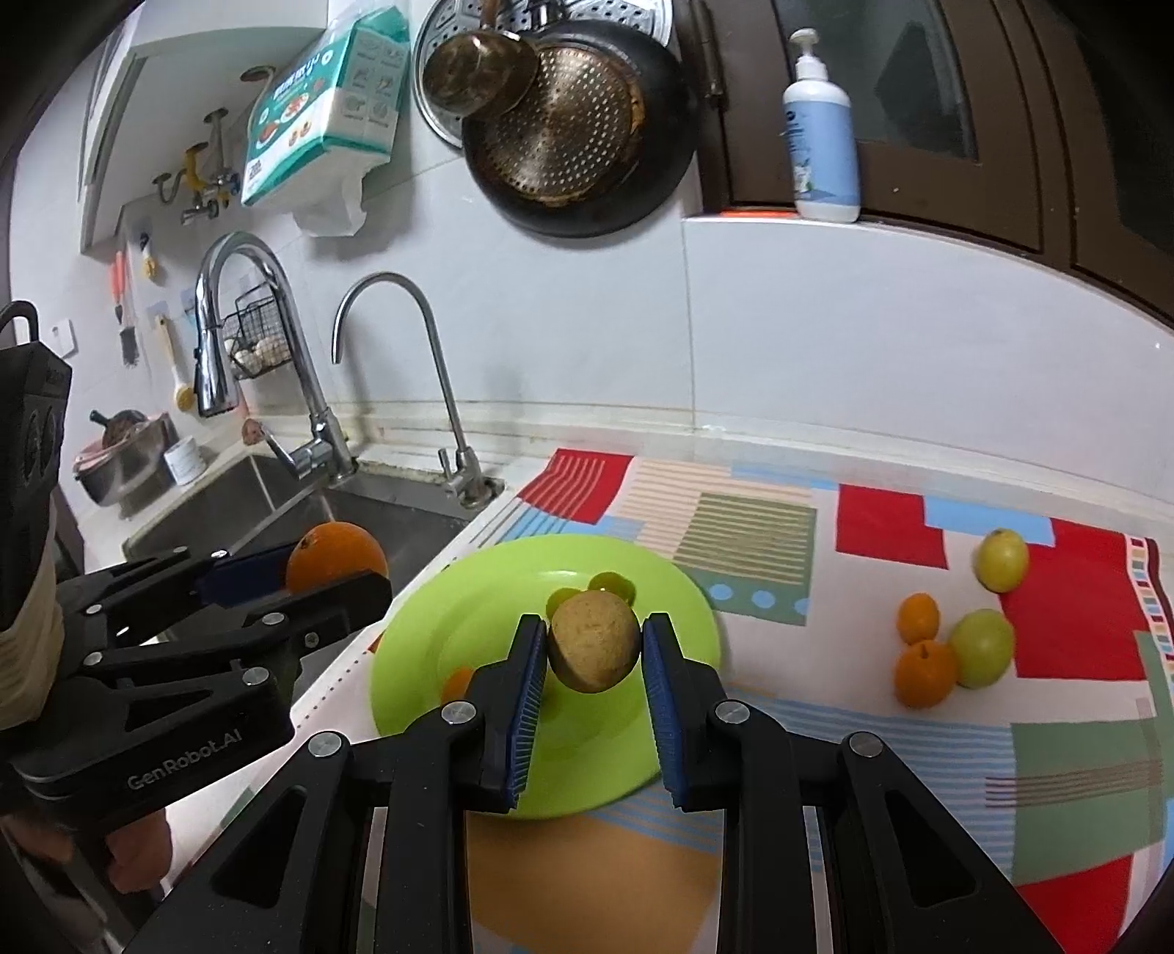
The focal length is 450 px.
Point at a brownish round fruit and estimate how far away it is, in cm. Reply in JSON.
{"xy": [593, 643], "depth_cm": 11.1}
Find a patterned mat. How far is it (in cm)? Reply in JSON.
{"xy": [881, 514], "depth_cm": 33.8}
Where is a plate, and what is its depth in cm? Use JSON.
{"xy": [676, 588], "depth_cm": 29.4}
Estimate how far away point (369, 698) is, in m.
0.25
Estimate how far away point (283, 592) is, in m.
0.15
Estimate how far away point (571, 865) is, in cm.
16.5
